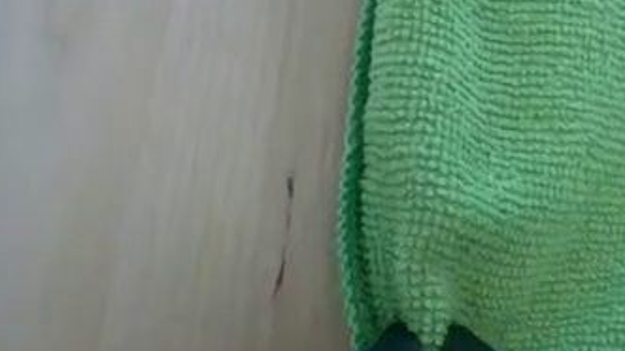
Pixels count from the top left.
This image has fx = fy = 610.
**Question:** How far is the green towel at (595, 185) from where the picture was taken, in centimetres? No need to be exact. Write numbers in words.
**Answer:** Twelve centimetres.

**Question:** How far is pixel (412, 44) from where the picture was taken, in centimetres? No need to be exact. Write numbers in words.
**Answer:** Eleven centimetres.

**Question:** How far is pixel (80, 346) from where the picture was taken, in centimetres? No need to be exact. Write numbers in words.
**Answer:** Ten centimetres.

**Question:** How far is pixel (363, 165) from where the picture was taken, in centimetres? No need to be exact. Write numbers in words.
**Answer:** Eleven centimetres.

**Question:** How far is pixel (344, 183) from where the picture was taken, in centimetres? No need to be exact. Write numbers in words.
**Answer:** Eleven centimetres.

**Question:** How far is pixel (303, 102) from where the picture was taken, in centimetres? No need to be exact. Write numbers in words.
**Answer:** Twelve centimetres.

